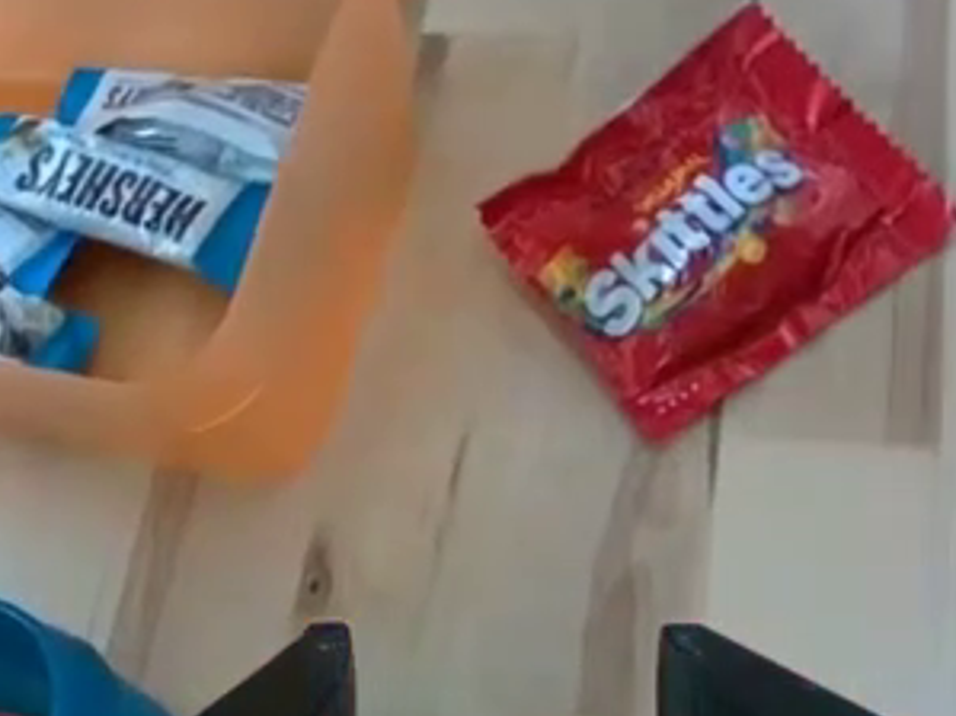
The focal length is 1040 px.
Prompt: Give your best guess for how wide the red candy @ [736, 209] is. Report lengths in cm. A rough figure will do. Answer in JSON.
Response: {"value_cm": 8}

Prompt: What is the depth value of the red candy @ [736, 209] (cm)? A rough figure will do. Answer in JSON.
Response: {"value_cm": 23}

